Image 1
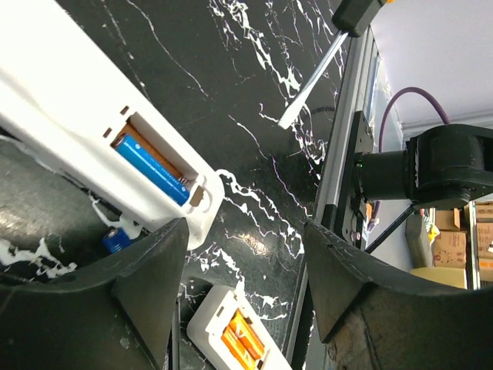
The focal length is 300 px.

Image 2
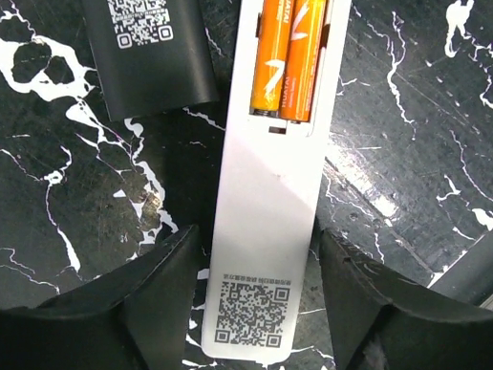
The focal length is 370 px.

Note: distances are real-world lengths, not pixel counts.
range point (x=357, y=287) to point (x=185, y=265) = 5 cm
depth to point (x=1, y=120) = 14 cm
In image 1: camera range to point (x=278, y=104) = 27 cm
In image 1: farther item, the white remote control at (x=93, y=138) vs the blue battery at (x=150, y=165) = The blue battery
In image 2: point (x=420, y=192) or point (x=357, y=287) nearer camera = Point (x=357, y=287)
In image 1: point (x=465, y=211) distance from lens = 352 cm
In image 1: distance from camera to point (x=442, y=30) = 51 cm
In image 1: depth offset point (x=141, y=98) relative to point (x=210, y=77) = -7 cm
